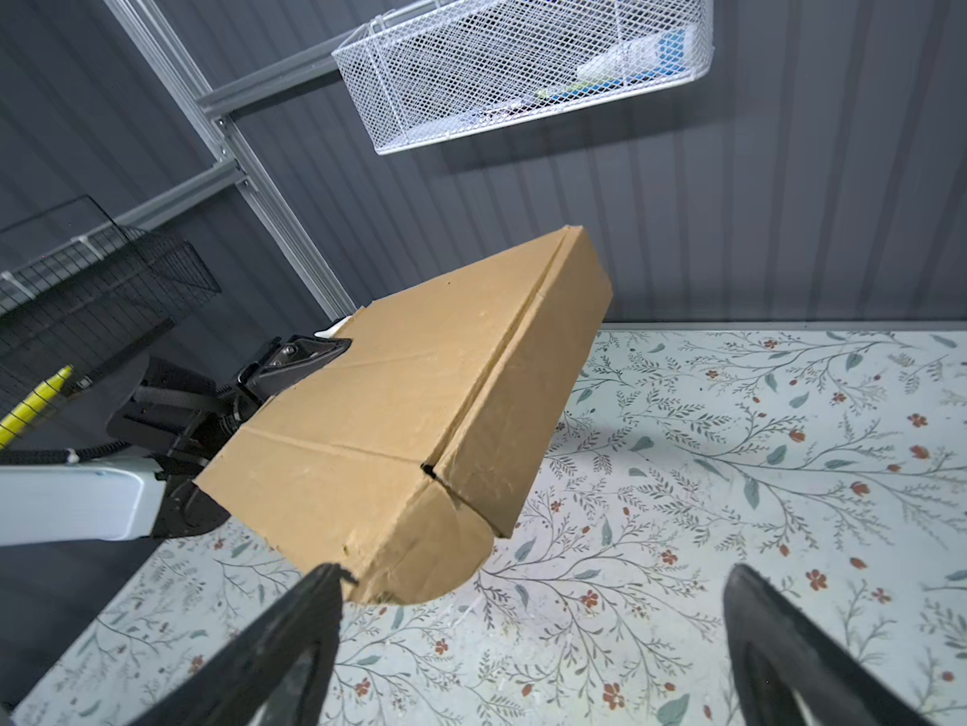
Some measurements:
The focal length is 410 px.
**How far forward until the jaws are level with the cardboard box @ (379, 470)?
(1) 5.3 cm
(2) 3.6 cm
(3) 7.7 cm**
(3) 7.7 cm

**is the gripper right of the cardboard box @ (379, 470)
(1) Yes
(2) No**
(1) Yes

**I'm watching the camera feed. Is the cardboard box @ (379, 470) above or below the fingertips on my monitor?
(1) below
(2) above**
(2) above

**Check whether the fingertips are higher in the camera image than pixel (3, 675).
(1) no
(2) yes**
(2) yes

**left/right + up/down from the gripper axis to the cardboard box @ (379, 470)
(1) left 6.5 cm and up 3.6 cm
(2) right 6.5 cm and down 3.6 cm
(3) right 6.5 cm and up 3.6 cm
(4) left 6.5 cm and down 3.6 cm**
(4) left 6.5 cm and down 3.6 cm

